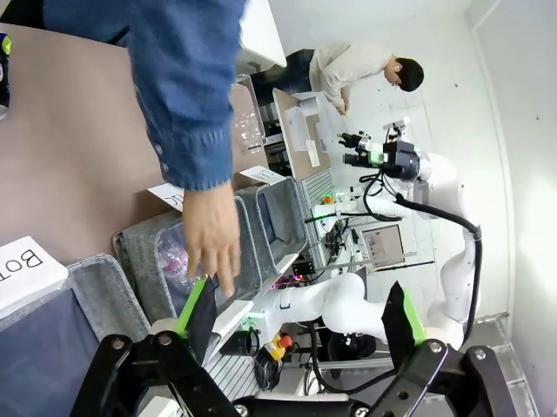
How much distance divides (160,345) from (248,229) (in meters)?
0.59

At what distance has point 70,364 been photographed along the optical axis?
327 millimetres

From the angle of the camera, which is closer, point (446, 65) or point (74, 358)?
point (74, 358)

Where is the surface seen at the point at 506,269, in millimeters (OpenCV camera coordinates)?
(2341, 542, 2497)

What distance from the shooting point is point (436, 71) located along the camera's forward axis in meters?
2.41

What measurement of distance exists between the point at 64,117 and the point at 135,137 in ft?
0.51

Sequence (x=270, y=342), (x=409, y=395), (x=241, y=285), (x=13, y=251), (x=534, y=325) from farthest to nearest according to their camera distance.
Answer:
1. (x=534, y=325)
2. (x=270, y=342)
3. (x=241, y=285)
4. (x=13, y=251)
5. (x=409, y=395)

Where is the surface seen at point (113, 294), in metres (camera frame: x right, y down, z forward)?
(-0.206, 0.104, 0.369)

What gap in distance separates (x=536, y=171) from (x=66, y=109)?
2.84m

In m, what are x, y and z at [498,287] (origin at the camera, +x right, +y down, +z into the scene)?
(2.298, 0.737, 2.565)

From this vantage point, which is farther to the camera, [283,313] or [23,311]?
[283,313]

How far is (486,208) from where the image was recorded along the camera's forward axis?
8.161 feet

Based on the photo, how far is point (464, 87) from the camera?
2351 millimetres

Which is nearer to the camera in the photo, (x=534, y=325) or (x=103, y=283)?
(x=103, y=283)

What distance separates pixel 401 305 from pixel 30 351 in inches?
15.81

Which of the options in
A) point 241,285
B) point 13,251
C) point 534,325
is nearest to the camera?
point 13,251

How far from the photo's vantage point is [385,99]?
261.6cm

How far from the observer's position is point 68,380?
1.031ft

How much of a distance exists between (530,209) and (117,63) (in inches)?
115.15

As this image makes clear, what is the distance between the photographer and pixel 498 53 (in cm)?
197.3

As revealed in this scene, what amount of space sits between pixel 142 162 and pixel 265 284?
1.260ft

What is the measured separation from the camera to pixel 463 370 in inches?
3.27

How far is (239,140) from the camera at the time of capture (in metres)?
0.88
